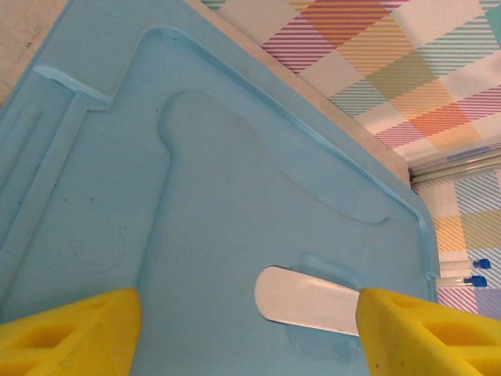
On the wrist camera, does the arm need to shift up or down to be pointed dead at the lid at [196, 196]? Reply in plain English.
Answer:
Up in the wrist-cam view.
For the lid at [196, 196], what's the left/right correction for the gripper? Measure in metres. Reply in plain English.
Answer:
Probably 0.021 metres left.
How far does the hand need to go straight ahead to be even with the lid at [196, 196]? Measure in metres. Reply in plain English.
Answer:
Approximately 0.045 metres.
